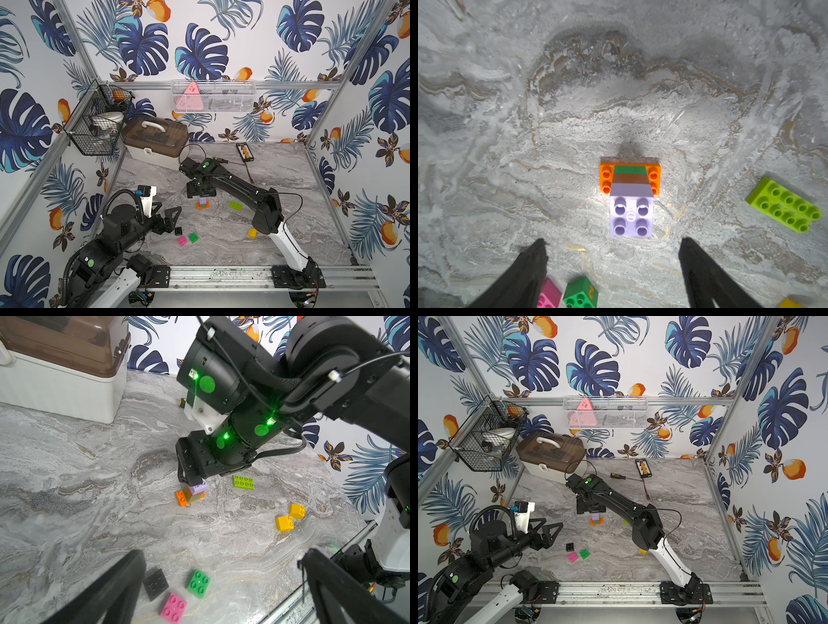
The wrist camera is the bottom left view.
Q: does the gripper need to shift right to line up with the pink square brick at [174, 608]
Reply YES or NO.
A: NO
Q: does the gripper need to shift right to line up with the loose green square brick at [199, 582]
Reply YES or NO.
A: NO
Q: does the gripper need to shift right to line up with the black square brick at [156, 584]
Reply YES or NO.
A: NO
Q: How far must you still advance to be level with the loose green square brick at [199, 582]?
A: 123 mm
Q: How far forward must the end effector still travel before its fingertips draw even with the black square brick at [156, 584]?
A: 106 mm
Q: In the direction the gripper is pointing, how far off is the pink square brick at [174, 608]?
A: 86 mm
